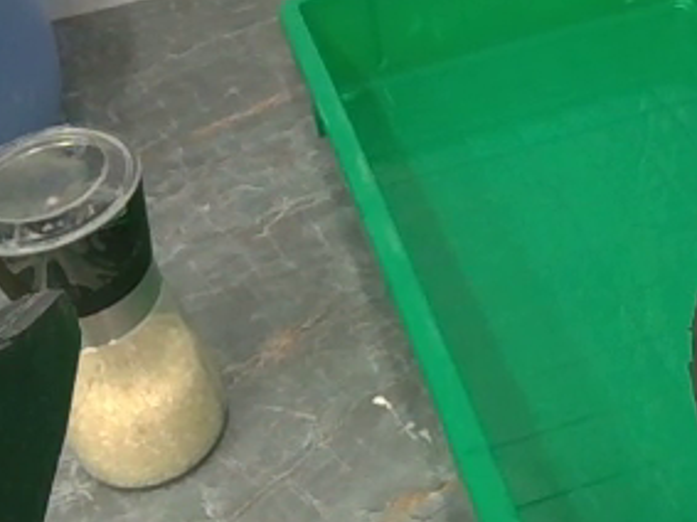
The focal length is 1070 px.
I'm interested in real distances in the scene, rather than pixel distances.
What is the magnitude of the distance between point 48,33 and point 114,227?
0.277 metres

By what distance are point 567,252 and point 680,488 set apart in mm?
126

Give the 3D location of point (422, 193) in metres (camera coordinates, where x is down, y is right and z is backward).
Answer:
(-0.033, 0.036, -0.513)

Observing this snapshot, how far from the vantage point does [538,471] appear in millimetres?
394

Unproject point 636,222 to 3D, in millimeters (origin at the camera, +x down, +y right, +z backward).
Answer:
(-18, 131, -477)

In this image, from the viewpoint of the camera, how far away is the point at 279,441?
42.4 centimetres

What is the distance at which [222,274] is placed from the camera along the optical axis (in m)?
0.499

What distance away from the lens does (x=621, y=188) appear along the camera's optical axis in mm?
494

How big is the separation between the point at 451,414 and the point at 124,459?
13.3cm

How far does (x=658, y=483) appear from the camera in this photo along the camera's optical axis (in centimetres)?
38.1

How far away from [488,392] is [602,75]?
0.717 ft

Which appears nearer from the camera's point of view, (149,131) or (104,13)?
(149,131)

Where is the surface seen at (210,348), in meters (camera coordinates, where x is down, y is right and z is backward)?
(0.037, -0.059, -0.466)

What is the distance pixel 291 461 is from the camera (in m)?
0.416

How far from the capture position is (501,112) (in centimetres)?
54.9

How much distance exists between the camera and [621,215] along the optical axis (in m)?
0.482

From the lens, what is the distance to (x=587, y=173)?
505mm

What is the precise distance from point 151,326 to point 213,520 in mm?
79
